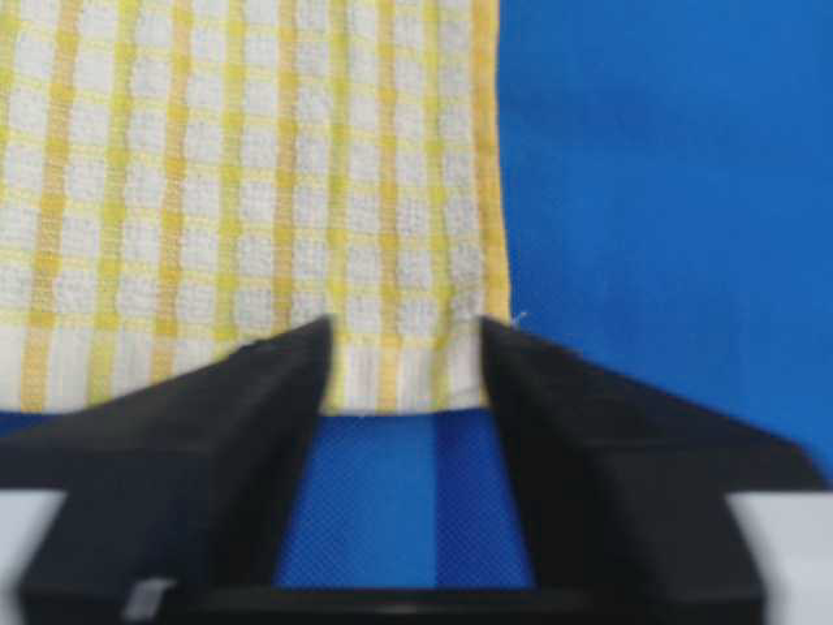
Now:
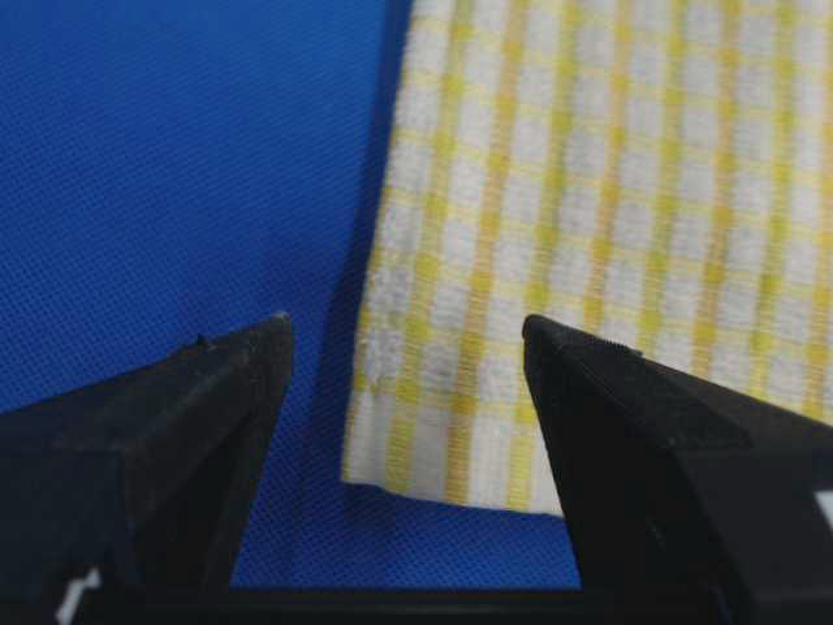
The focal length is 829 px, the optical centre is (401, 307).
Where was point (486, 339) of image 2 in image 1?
[61, 256]
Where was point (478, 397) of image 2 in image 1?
[55, 311]
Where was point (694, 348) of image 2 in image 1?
[275, 248]
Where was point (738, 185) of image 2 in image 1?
[301, 100]
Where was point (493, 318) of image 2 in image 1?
[67, 236]
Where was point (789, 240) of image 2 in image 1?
[353, 145]
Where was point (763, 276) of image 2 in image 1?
[331, 177]
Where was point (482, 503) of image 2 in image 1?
[66, 410]
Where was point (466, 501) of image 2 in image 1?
[49, 410]
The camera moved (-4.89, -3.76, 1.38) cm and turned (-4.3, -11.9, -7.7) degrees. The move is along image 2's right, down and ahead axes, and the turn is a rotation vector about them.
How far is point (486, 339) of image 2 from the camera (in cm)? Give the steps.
Match in image 1: (61, 256)
Lens distortion: small
Without the rotation = (61, 256) rotated by (4.3, 11.9, 7.7) degrees = (260, 166)
Parallax in x = 260 - 486 = -226 px
Pixels from centre = 260 - 401 = -141 px
Depth = (focal length * move right - pixels from centre * move ahead) / parallax = (829 * (-4.89) - (-141) * 1.38) / (-226) = (-4053.81 - (-194.58)) / (-226) = -3859.23 / (-226) = 17.1 cm
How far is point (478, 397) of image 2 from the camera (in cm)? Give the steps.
Match in image 1: (55, 311)
Lens distortion: small
Without the rotation = (55, 311) rotated by (4.3, 11.9, 7.7) degrees = (249, 218)
Parallax in x = 249 - 478 = -229 px
Pixels from centre = 249 - 401 = -152 px
Depth = (focal length * move right - pixels from centre * move ahead) / parallax = (829 * (-4.89) - (-152) * 1.38) / (-229) = (-4053.81 - (-209.76)) / (-229) = -3844.05 / (-229) = 16.8 cm
